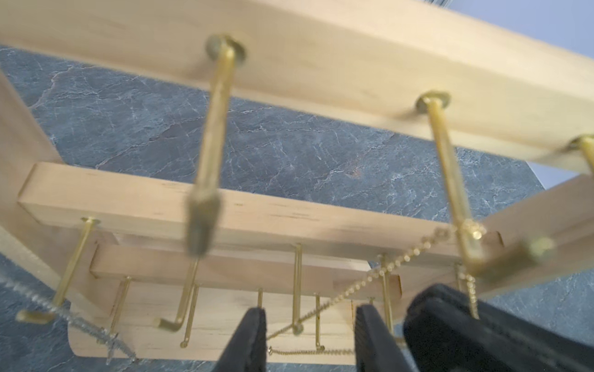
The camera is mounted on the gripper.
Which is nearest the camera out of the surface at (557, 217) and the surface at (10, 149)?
surface at (10, 149)
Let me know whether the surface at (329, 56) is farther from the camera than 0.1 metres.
no
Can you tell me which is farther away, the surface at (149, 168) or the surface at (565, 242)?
surface at (149, 168)
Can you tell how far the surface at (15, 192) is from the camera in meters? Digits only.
0.106
